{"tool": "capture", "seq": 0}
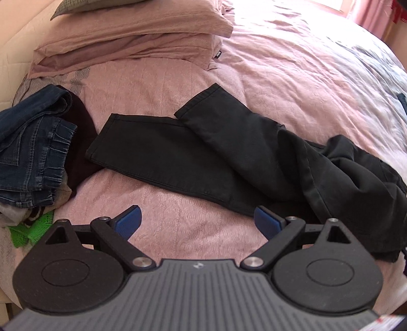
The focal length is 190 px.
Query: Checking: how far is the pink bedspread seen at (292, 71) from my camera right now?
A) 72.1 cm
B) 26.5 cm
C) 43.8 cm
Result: C
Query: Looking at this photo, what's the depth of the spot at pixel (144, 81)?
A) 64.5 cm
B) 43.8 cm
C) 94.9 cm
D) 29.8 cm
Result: B
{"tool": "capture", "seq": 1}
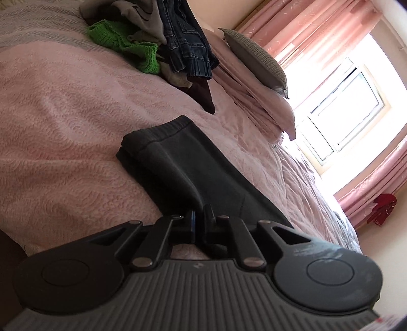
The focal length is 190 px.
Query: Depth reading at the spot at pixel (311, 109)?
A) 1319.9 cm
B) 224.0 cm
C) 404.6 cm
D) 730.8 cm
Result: B
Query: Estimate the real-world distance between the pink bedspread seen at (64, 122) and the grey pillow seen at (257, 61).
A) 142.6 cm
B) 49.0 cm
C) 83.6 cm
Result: C
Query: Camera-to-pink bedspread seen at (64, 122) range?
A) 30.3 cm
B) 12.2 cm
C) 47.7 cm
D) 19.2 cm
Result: B
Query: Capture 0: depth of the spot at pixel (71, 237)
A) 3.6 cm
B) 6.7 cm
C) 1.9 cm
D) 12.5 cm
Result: B
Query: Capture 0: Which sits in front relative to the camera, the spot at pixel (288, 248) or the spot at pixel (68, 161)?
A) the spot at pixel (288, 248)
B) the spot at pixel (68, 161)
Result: A
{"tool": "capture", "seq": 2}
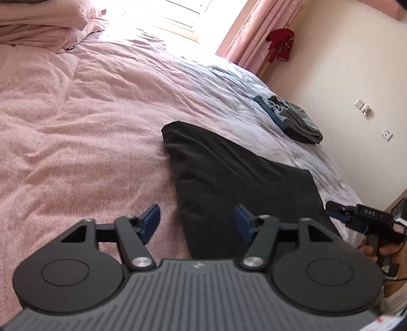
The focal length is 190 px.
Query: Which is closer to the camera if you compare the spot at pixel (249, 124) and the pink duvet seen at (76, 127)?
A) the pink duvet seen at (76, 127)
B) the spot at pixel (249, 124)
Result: A
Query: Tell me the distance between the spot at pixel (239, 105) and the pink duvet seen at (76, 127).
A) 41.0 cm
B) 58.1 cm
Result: B
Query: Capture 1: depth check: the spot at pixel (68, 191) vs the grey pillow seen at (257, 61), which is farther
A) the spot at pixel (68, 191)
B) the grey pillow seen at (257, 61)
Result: B
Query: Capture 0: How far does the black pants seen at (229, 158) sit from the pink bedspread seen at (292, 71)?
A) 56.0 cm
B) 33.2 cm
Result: B
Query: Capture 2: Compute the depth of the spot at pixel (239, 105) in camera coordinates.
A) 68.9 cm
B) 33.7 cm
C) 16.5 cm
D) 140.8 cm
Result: A
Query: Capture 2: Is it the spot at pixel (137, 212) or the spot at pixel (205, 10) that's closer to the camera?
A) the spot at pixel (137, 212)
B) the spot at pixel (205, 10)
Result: A
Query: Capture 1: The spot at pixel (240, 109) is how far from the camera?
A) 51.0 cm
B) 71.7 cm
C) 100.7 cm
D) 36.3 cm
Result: B
